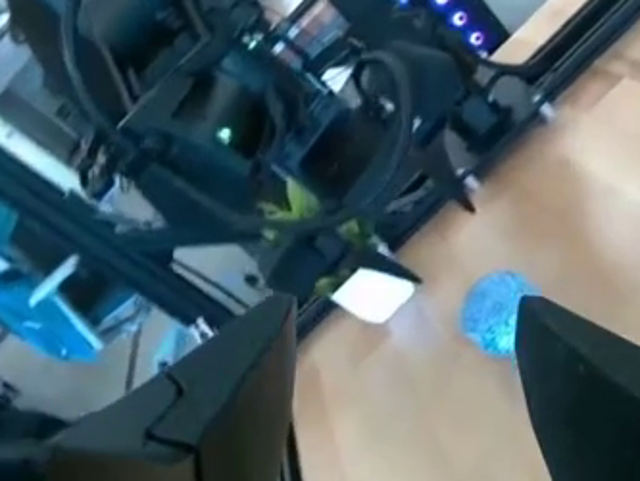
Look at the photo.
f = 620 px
Query: Estimate how far from the lens the point at <375, 453> is. Roughly is fine.
Result: 21 inches
Query: How far away from the viewer does the point at <196, 395> sit? Roughly is fine.
Result: 3 inches
Query: I'd like to know which is nearer the camera: the point at <202, 151> or the point at <623, 87>.
Result: The point at <202, 151>
Query: Give me the depth of the point at <316, 272>. Roughly is fine.
Result: 16 inches
Query: So how far away from us is the point at <594, 441> in this picture? Roughly is fine.
Result: 3 inches
